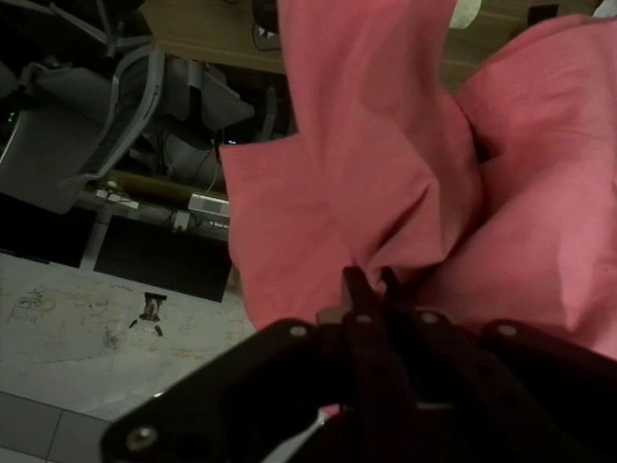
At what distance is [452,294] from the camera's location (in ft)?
0.482

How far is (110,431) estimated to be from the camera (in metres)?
0.084

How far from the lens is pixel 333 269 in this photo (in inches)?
6.61

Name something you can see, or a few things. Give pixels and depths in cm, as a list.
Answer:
- bunched cloth (385, 147): 15.2 cm

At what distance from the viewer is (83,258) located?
300.8cm

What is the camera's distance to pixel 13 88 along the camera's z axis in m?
2.164

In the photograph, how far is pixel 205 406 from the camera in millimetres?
92

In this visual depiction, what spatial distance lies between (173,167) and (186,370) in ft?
4.587

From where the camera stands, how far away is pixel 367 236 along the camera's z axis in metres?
0.154

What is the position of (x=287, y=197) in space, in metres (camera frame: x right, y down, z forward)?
(-0.008, -0.012, 0.167)

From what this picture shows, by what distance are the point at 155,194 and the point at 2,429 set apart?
1.889 m

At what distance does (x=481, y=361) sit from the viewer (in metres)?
0.103

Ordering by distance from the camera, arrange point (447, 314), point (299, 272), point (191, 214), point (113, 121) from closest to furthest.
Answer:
1. point (447, 314)
2. point (299, 272)
3. point (113, 121)
4. point (191, 214)

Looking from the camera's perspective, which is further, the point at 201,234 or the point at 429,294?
the point at 201,234

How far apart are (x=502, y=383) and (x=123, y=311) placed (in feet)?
10.773

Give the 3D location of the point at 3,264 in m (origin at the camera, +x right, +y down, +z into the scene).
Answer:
(-2.057, 0.223, 3.079)

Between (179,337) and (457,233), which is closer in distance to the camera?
(457,233)

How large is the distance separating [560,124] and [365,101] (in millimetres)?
63
